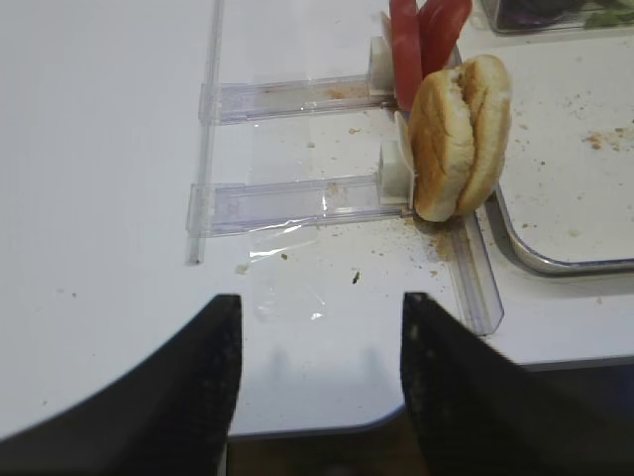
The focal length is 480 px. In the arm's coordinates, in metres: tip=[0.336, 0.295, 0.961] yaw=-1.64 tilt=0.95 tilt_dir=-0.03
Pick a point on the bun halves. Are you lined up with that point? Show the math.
Bun halves: pixel (458, 134)
Going straight down, the gripper lands at: (335, 433)
Error right in the picture ≈ 0.068 m
Error up in the picture ≈ 0.128 m
Picture right, in the arm's axes = (cos(yaw), sin(yaw)) = (cos(-1.64), sin(-1.64)) = (-0.069, -0.998)
Picture up, in the arm's axes = (-sin(yaw), cos(yaw)) = (0.998, -0.069)
Move = error right × picture right + error up × picture up = 0.068 × (-0.069, -0.998) + 0.128 × (0.998, -0.069) = (0.123, -0.077) m
Target = tip + move = (0.336, 0.295) + (0.123, -0.077) = (0.459, 0.218) m
Length of the move = √(0.123² + (-0.077)²) = 0.145 m
Lined up (within 0.02 m)? 0.145 ≥ 0.02, so no
